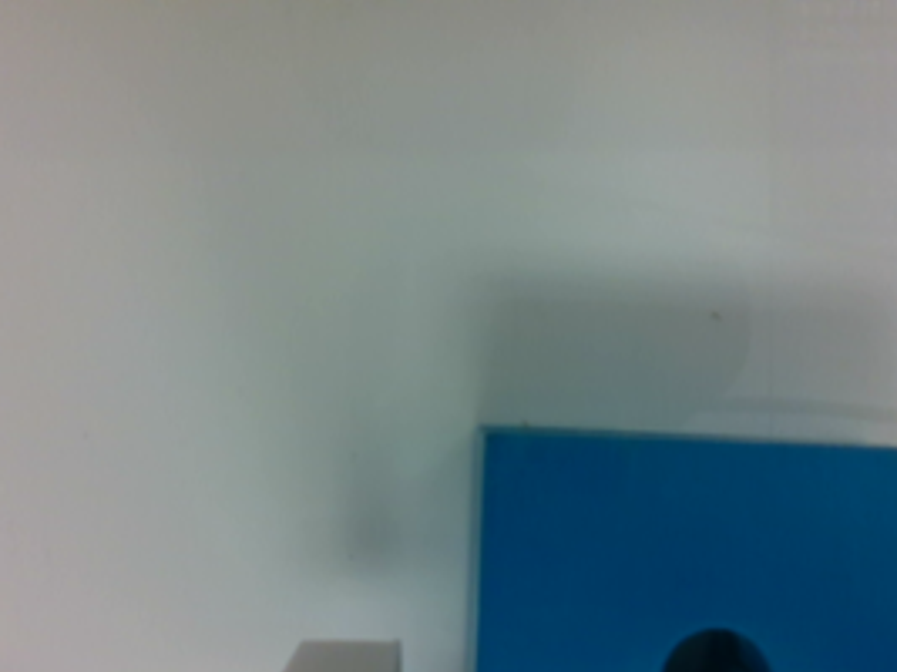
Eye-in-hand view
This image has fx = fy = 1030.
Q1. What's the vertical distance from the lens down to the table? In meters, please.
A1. 0.176 m

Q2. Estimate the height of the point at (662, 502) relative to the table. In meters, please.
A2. 0.028 m

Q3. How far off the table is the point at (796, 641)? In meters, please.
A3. 0.028 m

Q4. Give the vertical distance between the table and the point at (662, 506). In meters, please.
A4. 0.028 m

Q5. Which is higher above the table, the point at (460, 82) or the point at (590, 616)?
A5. the point at (590, 616)

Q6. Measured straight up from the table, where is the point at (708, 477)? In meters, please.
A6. 0.028 m

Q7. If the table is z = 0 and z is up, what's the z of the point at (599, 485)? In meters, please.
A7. 0.027 m

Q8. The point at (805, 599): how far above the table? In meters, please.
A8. 0.028 m

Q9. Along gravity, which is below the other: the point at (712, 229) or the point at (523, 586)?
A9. the point at (712, 229)

